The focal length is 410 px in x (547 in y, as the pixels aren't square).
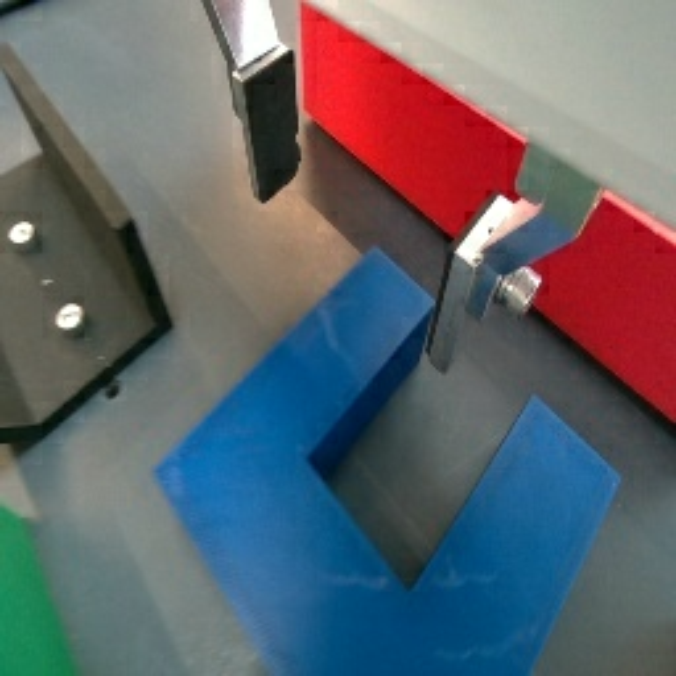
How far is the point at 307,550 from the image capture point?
11.1 centimetres

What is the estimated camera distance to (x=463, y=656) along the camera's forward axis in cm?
10.1

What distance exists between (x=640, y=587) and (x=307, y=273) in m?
0.154

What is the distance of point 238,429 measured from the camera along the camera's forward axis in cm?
12.7

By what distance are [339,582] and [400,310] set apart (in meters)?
0.072

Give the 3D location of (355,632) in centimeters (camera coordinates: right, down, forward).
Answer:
(0.6, 5.6, 10.3)

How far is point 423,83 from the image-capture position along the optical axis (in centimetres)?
17.3

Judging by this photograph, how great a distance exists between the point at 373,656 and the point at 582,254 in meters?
0.129

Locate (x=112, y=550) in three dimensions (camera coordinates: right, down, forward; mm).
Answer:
(-75, 55, 140)

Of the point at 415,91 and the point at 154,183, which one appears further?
the point at 154,183

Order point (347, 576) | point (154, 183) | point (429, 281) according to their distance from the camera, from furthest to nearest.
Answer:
point (154, 183) → point (429, 281) → point (347, 576)

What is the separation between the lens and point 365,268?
15.6 cm

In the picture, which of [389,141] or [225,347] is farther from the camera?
[389,141]

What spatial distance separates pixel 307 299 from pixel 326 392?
0.061 metres

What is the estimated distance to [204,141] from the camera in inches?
9.30

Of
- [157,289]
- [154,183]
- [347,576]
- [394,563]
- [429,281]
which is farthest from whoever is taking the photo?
[154,183]

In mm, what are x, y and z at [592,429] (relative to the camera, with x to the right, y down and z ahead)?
(103, 27, 161)

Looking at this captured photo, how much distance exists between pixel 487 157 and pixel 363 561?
12.7 centimetres

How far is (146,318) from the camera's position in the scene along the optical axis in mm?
173

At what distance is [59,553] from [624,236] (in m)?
0.210

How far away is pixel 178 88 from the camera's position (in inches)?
10.19

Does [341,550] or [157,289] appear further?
[157,289]

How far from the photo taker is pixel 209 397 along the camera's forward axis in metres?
0.165
